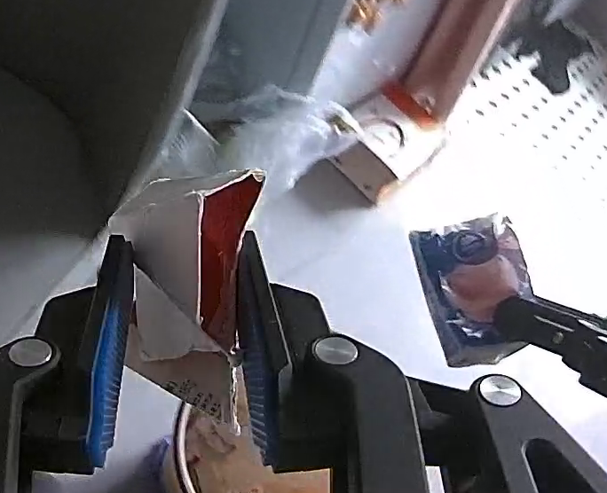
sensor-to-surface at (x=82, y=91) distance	20 inches.
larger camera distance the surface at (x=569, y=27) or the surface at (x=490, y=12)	The surface at (x=569, y=27).
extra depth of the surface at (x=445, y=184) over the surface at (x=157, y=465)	23 inches.
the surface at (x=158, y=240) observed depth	4 inches.
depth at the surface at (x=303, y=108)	37 inches.
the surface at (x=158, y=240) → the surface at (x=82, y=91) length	18 inches.
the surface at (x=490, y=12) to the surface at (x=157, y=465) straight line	45 inches.
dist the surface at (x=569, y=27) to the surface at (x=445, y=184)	62 inches.
